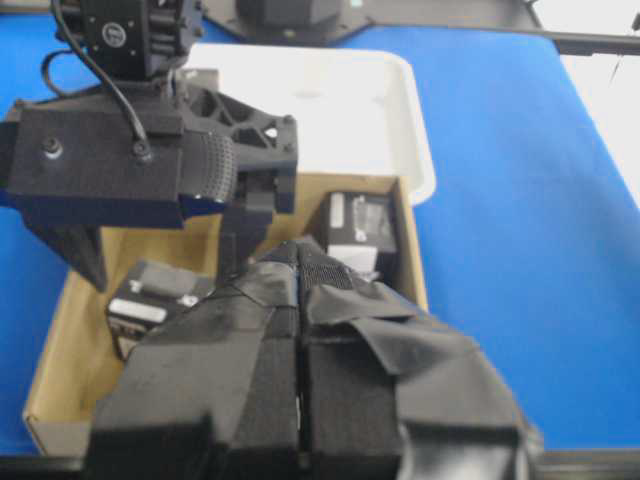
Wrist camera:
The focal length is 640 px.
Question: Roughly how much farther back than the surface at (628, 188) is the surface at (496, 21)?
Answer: 0.203m

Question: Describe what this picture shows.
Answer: Black robot gripper parts are above an open cardboard box with small black boxes inside, next to a white tray on a blue surface.

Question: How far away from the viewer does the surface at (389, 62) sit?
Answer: 0.605m

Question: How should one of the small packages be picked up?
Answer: Gently, by two opposite sides.

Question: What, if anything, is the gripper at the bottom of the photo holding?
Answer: Nothing that can be seen.

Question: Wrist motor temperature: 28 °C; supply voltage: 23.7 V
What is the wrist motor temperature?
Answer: The wrist motor temperature is 28 °C.

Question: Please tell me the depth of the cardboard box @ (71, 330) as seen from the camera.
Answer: 0.366m

